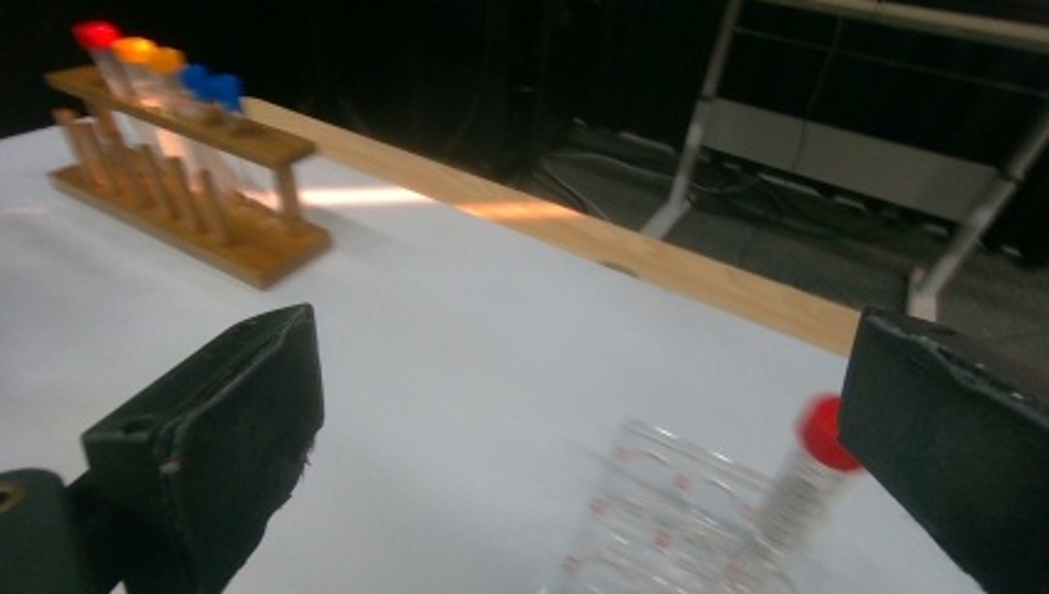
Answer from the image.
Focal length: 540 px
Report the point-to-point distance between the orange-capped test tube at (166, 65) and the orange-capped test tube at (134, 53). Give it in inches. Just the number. 1.2
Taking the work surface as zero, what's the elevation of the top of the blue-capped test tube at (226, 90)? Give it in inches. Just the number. 4.8
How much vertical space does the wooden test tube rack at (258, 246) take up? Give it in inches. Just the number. 3.4
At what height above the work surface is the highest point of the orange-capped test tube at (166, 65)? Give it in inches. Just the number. 4.9
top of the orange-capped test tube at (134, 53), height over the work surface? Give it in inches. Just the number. 4.9
